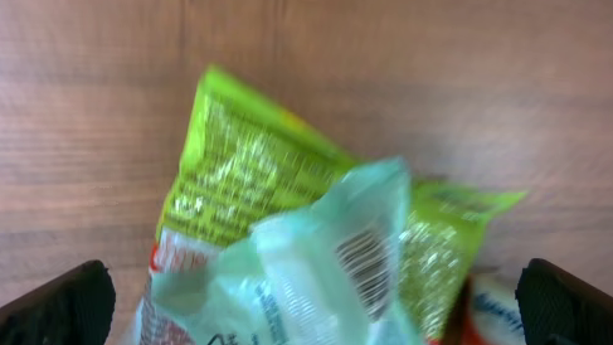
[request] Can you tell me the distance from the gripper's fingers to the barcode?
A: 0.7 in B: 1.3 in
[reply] B
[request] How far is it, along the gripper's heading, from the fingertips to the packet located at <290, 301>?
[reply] 0.7 in
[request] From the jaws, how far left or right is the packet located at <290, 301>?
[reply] left 0.3 in
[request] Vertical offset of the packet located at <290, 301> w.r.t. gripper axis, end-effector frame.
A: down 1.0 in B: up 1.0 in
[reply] A
